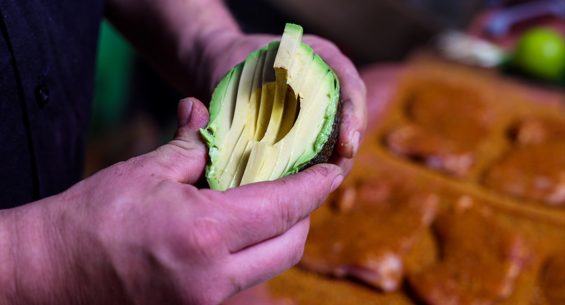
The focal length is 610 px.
Can the hand, opened 7 inches, get around the spice-rubbed meat near column 369, row 233? Format: JSON Answer: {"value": true}
Can you tell whether the sliced avocado near column 272, row 114 is broader than 1 inch? Format: JSON Answer: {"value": true}
What's the camera depth reading for the sliced avocado near column 272, row 114, in inches? Format: JSON Answer: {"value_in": 13.6}
